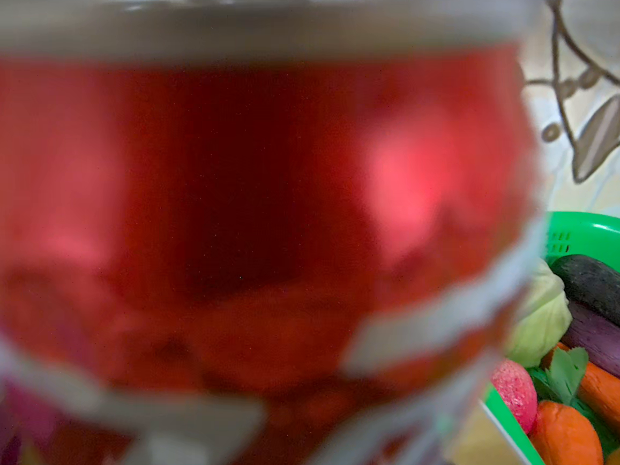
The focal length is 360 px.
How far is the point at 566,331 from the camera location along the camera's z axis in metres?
0.35

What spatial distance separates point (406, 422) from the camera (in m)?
0.08

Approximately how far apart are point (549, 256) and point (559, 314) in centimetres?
10.0

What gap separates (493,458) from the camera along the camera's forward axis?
0.12 metres

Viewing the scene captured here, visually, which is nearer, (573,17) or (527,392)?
(527,392)

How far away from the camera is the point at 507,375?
0.29 metres

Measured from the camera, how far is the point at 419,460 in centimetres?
8.6

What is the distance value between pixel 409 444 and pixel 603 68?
0.38 meters

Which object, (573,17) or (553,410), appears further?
(573,17)

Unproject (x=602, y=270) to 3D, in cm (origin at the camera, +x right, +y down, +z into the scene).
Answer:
(24.8, 2.9, 35.8)

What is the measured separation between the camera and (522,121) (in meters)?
0.35

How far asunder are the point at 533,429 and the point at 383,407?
10.43 inches

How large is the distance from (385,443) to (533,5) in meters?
0.34

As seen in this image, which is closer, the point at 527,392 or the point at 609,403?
the point at 527,392

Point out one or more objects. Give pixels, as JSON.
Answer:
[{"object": "red soda can", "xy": [229, 232]}]

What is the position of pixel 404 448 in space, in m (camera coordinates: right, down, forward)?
(0.020, 0.044, 0.084)

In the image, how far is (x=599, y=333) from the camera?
33.4cm

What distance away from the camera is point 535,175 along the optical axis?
1.244ft
